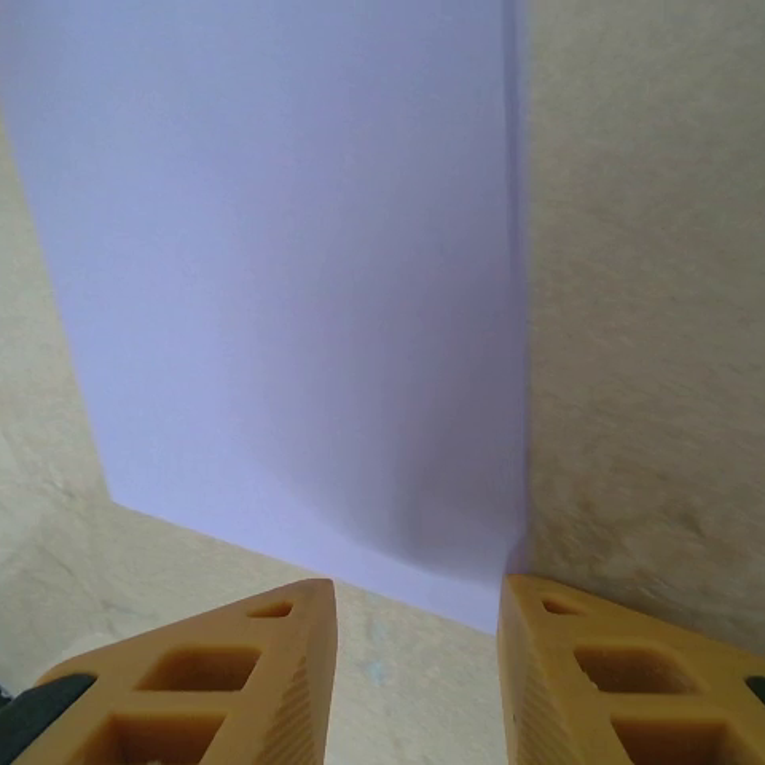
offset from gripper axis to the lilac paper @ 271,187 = left: 20 millimeters, up: 57 millimeters
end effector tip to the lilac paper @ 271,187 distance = 64 millimeters
